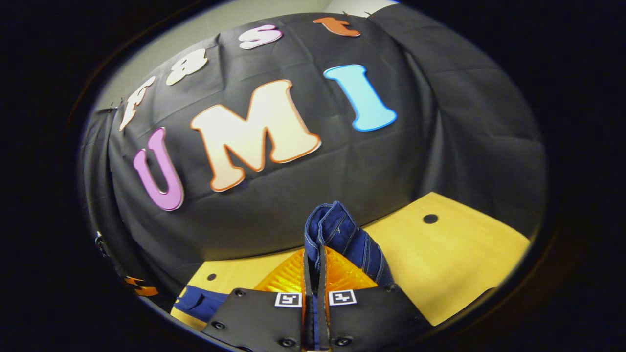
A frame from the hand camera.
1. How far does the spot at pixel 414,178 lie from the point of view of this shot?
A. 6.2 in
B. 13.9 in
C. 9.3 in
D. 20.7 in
D. 20.7 in
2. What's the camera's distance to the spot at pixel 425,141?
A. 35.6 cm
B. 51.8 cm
B. 51.8 cm
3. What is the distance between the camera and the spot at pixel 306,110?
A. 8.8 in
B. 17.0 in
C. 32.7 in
B. 17.0 in
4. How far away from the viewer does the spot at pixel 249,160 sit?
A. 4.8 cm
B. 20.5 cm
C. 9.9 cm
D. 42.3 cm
D. 42.3 cm
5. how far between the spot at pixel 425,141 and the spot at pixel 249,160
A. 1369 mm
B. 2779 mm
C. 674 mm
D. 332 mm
C. 674 mm
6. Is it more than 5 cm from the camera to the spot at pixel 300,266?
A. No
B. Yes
B. Yes
